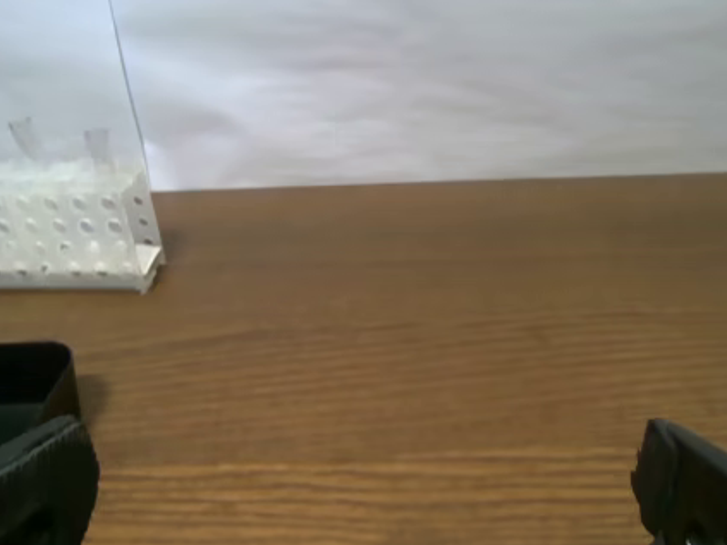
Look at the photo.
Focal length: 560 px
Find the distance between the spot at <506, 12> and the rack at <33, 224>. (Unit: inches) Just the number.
18

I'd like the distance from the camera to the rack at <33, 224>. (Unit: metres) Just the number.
0.43

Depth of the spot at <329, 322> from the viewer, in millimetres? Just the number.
417

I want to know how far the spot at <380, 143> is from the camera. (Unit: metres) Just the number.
0.61

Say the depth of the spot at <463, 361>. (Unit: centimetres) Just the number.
38

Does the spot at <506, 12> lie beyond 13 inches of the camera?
yes

